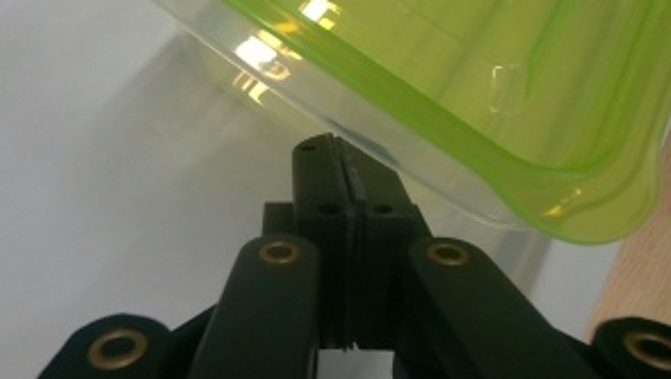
Which one is farther, camera-wise: point (5, 311) or point (263, 348)? point (5, 311)
Which one is farther, camera-wise: point (370, 281) or point (5, 131)? point (5, 131)
How far off is point (259, 190) from point (370, 281) in centimeters? Digits only. 4.8
distance from camera to point (245, 97) in centimeters? Digits only. 12.7
How far does the camera sit from point (259, 190) in centimeters? Digits only. 12.1
Distance of point (112, 87) from the lens in centimeters? Digits only. 12.0
How far apart, point to point, are point (263, 348) and point (245, 97) in centimeters? Digits only. 8.3
